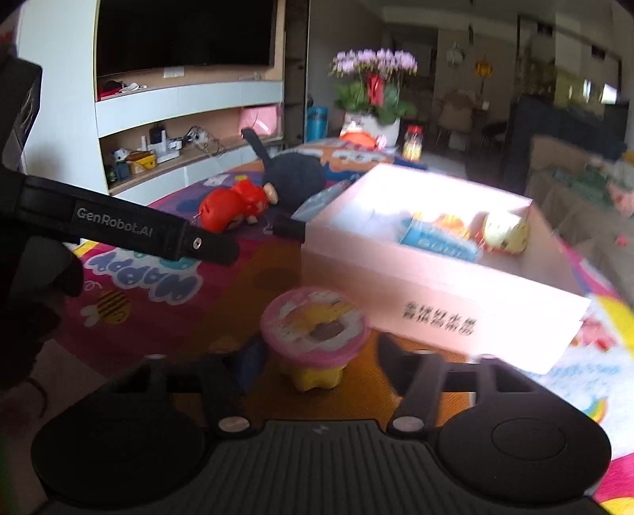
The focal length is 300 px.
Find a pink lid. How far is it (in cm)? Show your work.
Pixel: (316, 328)
Edges: (261, 319), (367, 336)
Size in pixels = √((367 - 261)² + (336 - 319)²) = 107 px
Actual size ≈ 4.9 cm
Distance = focal length × actual size / size in pixels = 300 × 4.9 / 107 = 13.7 cm
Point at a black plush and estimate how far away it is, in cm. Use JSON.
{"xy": [298, 176], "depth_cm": 34.9}
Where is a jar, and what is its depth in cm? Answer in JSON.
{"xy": [412, 147], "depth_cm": 117.4}
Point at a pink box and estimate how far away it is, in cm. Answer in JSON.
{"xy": [518, 310], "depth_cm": 14.8}
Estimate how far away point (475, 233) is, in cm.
31.1
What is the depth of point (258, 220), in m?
0.346
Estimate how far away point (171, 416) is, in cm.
5.4
